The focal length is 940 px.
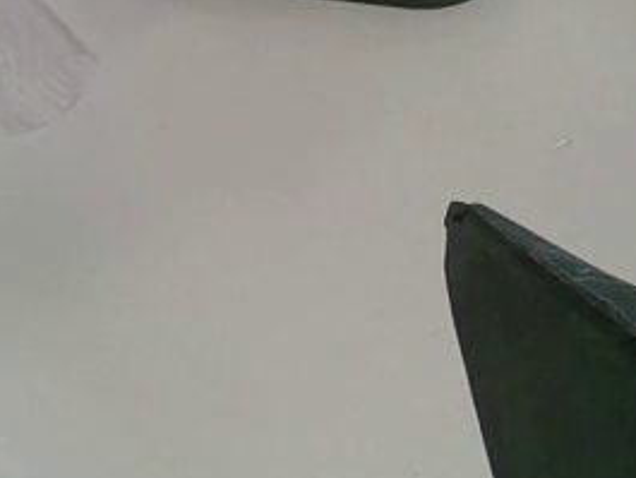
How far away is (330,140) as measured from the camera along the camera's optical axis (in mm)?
459

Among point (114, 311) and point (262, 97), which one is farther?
point (262, 97)

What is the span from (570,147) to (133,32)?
22.3 centimetres

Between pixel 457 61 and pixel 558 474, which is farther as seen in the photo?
pixel 457 61

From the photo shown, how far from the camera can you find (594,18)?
0.495 metres

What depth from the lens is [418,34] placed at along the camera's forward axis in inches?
18.97

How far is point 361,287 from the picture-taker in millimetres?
438

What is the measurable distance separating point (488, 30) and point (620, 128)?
0.261 feet

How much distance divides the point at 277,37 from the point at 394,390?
0.595 feet

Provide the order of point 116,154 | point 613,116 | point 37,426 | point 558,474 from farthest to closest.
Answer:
point 613,116 → point 116,154 → point 37,426 → point 558,474

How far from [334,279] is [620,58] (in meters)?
0.189

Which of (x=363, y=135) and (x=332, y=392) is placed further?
(x=363, y=135)

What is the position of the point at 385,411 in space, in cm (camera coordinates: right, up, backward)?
(2.7, -7.3, -42.3)

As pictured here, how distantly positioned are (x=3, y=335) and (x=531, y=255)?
0.338 metres

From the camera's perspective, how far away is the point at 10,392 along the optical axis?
40.7 cm

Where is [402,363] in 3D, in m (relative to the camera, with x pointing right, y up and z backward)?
(0.035, -0.053, -0.430)

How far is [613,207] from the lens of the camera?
463 mm

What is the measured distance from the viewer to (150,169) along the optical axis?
0.444 meters

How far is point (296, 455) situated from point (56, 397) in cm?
10.6

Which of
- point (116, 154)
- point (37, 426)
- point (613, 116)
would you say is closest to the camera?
point (37, 426)

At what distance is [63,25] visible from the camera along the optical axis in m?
0.463

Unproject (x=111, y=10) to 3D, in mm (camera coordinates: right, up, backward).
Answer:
(-107, 118, -468)

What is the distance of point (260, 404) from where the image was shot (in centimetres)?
41.8
